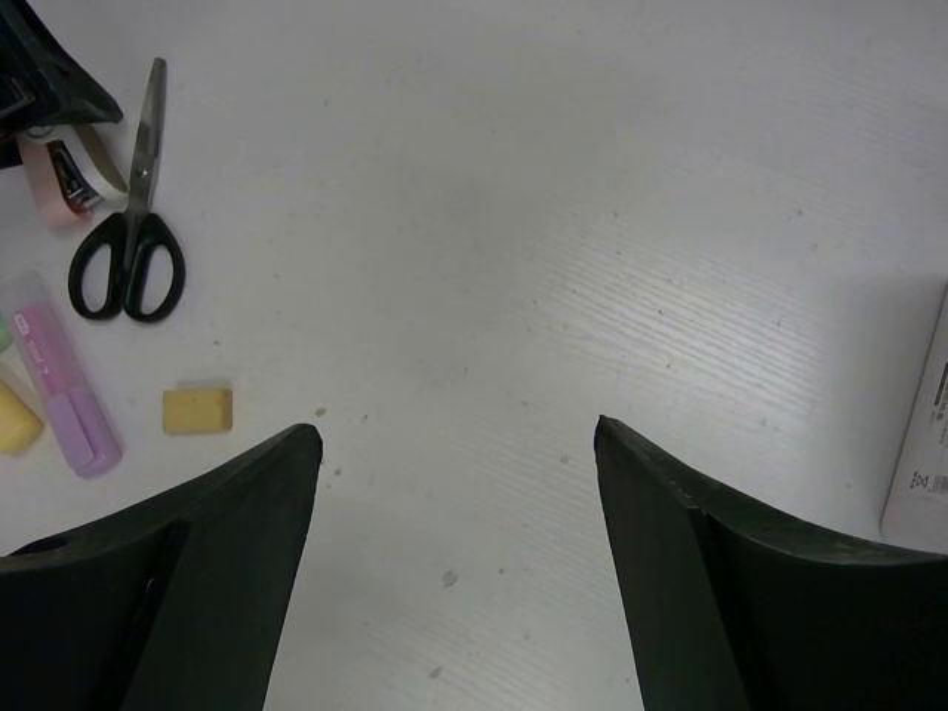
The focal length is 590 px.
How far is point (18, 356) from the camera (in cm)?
32.1
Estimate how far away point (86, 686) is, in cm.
6.5
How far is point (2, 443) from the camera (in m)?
0.299
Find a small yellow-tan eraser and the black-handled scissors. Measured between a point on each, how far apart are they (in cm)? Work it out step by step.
Small yellow-tan eraser: at (193, 411), depth ≈ 30.1 cm
Black-handled scissors: at (134, 233), depth ≈ 32.1 cm
Gap across the image ≈ 10.6 cm
Depth gap = 32.1 - 30.1 = 2.0 cm
Straight-line distance = √(gap across the image² + depth gap²) = √(10.6² + 2.0²) = 10.8 cm
